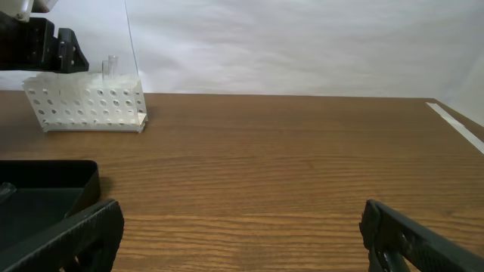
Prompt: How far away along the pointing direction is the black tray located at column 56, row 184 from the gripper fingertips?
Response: 7 inches ahead.

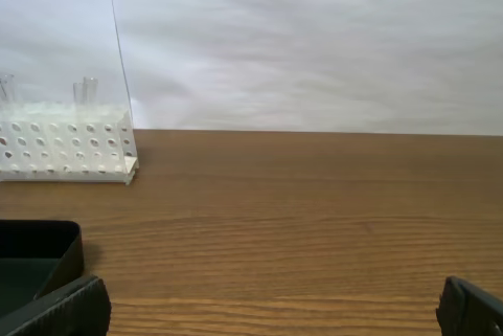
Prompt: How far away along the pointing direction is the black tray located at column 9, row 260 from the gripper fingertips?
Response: 7 inches ahead.

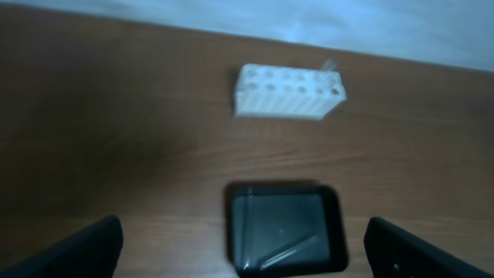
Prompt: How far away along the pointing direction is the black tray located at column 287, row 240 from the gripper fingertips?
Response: 9 inches ahead.

